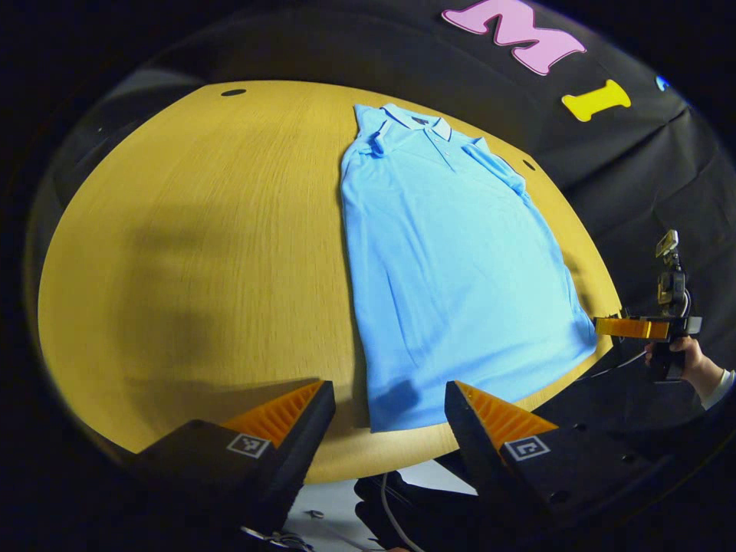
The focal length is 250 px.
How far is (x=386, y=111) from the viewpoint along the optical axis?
0.39m

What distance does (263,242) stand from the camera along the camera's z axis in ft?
0.57

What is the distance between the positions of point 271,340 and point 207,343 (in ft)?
0.14

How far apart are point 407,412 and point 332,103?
0.53 metres

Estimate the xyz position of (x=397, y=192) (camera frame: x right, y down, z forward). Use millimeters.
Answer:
(30, -103, 255)

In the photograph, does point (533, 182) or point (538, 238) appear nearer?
point (538, 238)

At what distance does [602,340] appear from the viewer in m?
0.30

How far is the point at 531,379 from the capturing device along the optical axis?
194mm

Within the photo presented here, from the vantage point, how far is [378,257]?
203 mm

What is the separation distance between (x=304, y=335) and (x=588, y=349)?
40.1cm

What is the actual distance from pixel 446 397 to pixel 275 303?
0.13 m

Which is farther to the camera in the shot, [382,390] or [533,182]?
[533,182]

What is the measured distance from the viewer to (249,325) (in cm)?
14.3

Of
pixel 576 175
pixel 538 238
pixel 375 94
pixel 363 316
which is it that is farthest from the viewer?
pixel 576 175

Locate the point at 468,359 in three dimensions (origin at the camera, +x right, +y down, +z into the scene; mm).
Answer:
(82, 79, 182)

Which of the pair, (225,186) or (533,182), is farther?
(533,182)

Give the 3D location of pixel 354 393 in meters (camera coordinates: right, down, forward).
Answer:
(-0.011, 0.087, 0.145)

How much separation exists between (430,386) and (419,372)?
0.60 inches

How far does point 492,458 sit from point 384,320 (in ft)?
0.42

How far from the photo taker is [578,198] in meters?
0.65

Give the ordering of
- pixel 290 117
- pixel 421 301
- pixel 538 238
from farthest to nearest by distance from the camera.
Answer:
1. pixel 538 238
2. pixel 290 117
3. pixel 421 301

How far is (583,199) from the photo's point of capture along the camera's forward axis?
627mm

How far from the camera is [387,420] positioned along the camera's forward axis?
0.453ft
